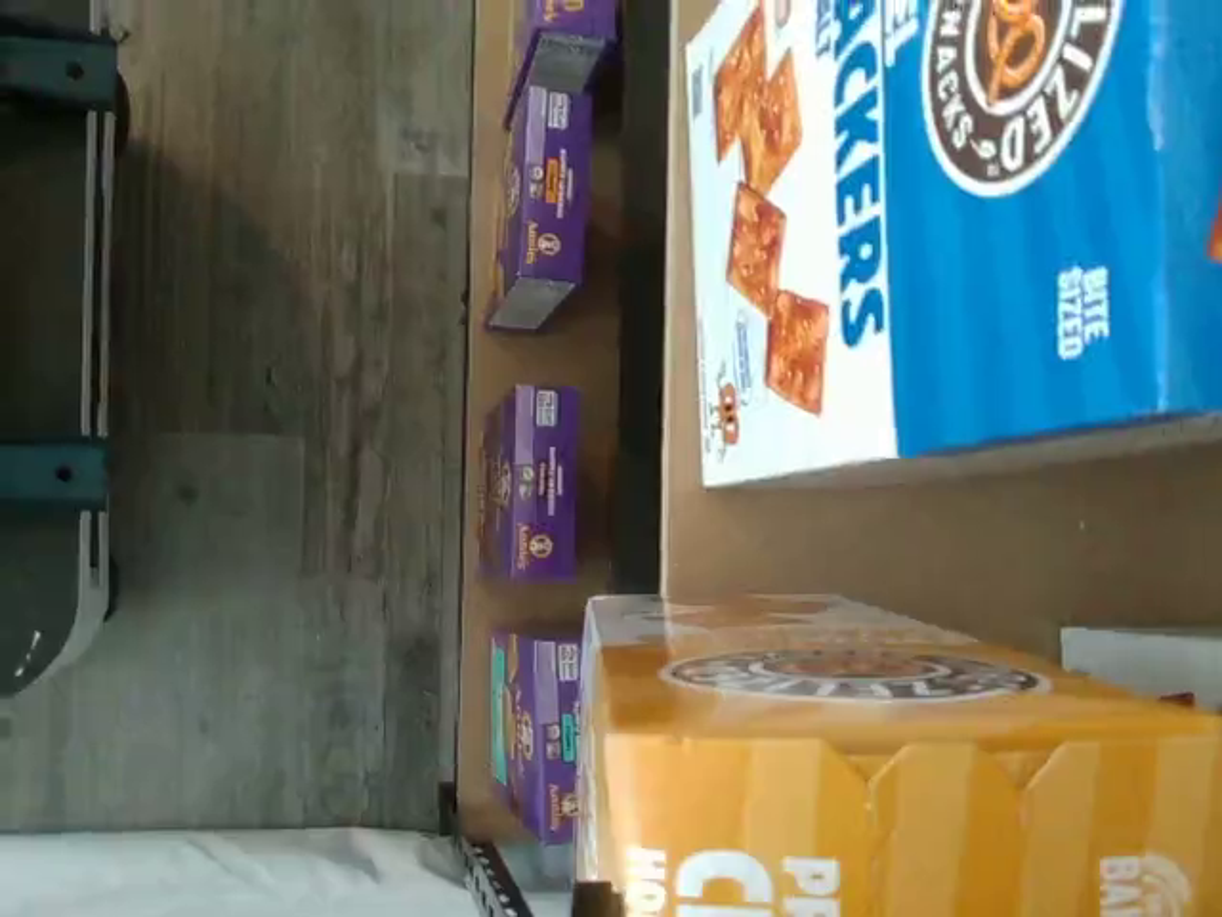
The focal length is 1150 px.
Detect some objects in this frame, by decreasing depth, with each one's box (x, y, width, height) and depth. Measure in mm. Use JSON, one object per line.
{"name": "white fabric sheet", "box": [0, 831, 477, 86], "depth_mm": 937}
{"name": "purple snack box", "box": [487, 86, 105, 245], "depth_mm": 818}
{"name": "purple snack box", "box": [479, 386, 100, 195], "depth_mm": 800}
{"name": "purple snack box", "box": [491, 632, 89, 212], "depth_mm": 800}
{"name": "cardboard box", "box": [1062, 627, 160, 84], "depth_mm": 328}
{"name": "blue cracker box", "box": [687, 0, 535, 485], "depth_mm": 223}

